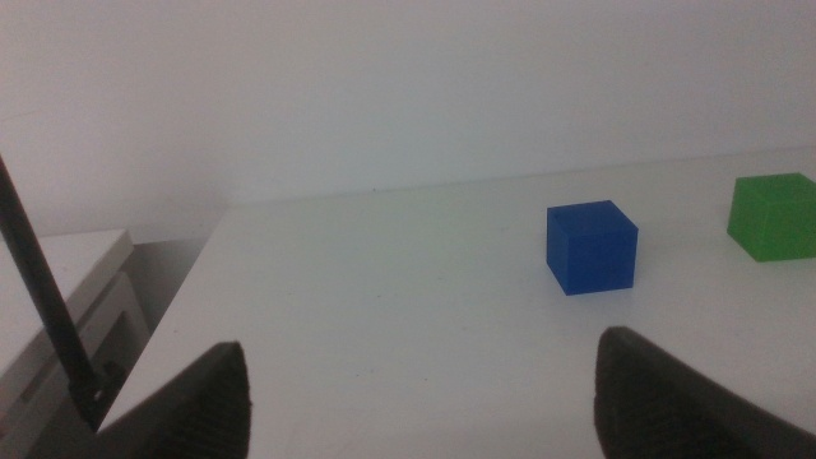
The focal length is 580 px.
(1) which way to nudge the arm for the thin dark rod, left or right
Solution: It's left for the thin dark rod.
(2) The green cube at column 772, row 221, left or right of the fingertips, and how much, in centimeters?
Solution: Should be 27 centimeters to the right.
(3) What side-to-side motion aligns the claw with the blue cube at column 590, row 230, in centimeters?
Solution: My estimate is 13 centimeters to the right.
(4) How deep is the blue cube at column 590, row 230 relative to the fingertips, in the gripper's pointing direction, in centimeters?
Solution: I'd say 29 centimeters.
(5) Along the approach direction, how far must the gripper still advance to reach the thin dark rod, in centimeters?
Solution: About 28 centimeters, forward only.
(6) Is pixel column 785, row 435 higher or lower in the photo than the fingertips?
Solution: Pixel column 785, row 435 is lower in the photo.
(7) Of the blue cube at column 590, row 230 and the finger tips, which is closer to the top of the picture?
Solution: The blue cube at column 590, row 230 is nearer the top of the picture than the finger tips.
